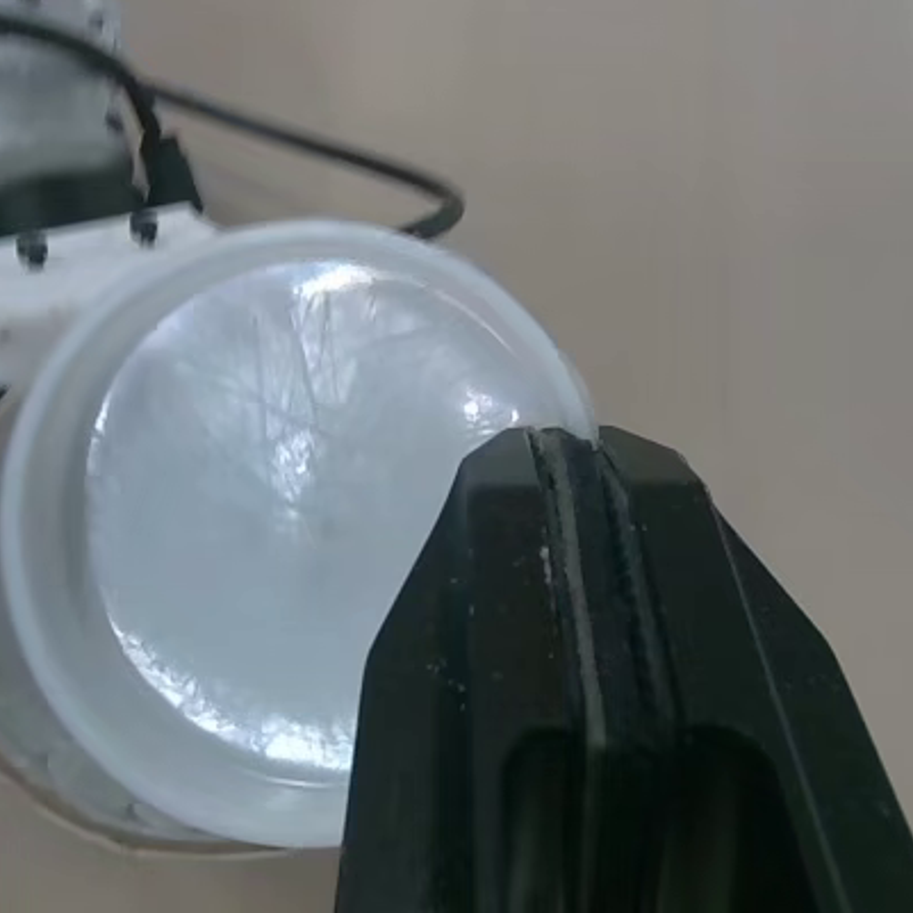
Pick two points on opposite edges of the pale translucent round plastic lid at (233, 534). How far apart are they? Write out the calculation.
Actual size ≈ 6.8 cm
Endpoints: (96, 756), (416, 242)
Apparent size = √((416 - 96)² + (756 - 242)²) = 605 px
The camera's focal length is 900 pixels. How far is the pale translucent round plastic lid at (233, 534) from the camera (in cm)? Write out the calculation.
Depth = focal length · actual size / apparent size = 900 · 6.8 / 605 = 10.1 cm
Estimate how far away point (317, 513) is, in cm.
10.8
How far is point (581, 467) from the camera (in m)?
0.09
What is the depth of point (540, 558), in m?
0.07
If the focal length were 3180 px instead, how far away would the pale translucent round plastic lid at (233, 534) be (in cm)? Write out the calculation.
Depth = focal length · actual size / apparent size = 3180 · 6.8 / 605 = 35.7 cm
